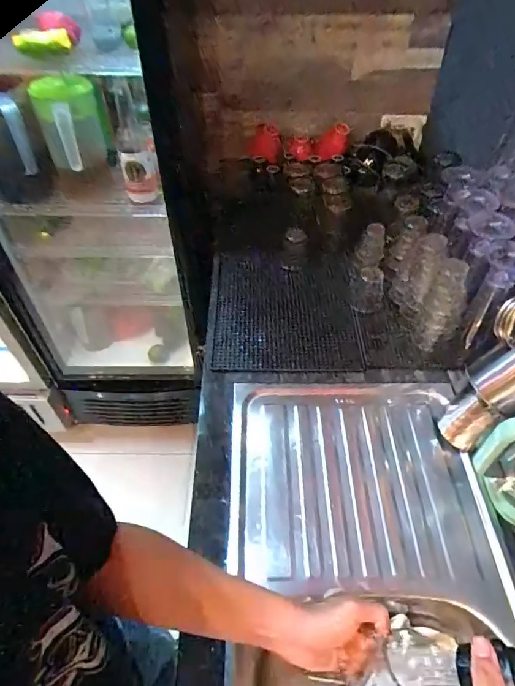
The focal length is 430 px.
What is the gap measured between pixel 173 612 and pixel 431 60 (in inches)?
57.49

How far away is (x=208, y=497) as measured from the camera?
2.199 feet

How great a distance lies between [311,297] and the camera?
1036mm

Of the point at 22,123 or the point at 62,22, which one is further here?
the point at 22,123

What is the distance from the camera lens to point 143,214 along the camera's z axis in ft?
3.447

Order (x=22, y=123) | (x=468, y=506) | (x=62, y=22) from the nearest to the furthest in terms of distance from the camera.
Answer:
1. (x=468, y=506)
2. (x=62, y=22)
3. (x=22, y=123)

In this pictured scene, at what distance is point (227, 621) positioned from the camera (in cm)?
43.2

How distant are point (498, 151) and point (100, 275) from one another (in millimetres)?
1013

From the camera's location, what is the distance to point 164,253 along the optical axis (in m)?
1.134

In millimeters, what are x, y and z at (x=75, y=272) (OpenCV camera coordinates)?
(-515, -201, 1228)

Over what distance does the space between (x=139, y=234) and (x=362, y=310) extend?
0.624 m

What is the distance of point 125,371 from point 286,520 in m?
0.975

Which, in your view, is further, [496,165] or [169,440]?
[169,440]

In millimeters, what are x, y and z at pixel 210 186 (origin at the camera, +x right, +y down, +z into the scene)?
(-133, -444, 1230)

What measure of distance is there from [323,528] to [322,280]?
55.2 centimetres

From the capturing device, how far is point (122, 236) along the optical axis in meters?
1.138

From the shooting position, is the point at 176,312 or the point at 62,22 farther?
the point at 176,312

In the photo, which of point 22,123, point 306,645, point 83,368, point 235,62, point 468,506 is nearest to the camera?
point 306,645

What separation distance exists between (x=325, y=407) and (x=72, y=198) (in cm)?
77.1

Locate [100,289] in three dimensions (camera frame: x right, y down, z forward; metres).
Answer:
(-0.470, -0.160, 1.298)

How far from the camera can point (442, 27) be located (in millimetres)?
1238

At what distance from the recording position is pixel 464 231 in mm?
801

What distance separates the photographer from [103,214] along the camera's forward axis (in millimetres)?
1061
